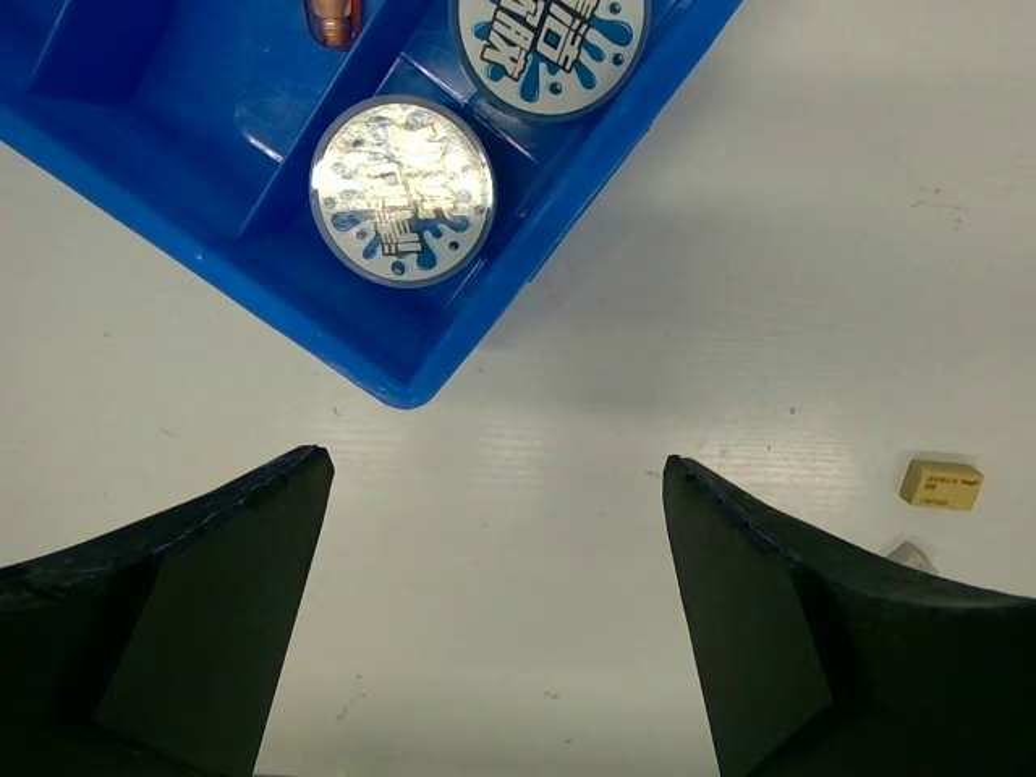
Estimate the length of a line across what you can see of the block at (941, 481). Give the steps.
Actual size ≈ 2.3 cm
Endpoints: (939, 506), (944, 463)
Size in pixels = √((944 − 939)² + (506 − 463)²) = 43 px
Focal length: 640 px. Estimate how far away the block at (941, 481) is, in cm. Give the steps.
Depth = focal length × actual size / size in pixels = 640 × 2.3 / 43 = 34.2 cm
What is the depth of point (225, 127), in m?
0.27
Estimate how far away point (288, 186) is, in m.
0.24
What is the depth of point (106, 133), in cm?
23.2
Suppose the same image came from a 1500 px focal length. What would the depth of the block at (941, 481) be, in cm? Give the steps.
Depth = focal length × actual size / size in pixels = 1500 × 2.3 / 43 = 80.2 cm
